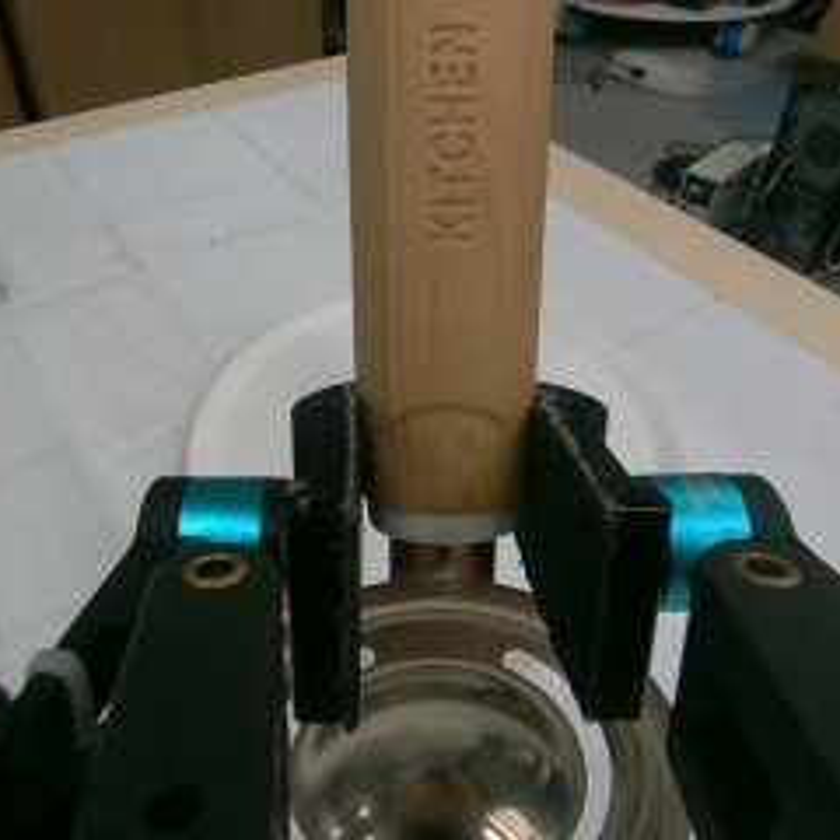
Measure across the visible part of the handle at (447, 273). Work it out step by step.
Actual size: about 2.3 cm
Endpoints: (355, 273), (540, 273)
Size in the image = 540 - 355 = 185 px
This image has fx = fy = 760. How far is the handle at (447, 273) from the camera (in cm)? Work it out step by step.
Distance = focal length * actual size / size in the image = 760 * 2.3 / 185 = 9.4 cm
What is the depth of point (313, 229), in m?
0.473
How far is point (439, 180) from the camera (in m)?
0.089
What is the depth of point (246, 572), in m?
0.066
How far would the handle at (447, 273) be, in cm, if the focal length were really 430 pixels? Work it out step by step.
Distance = focal length * actual size / size in the image = 430 * 2.3 / 185 = 5.3 cm
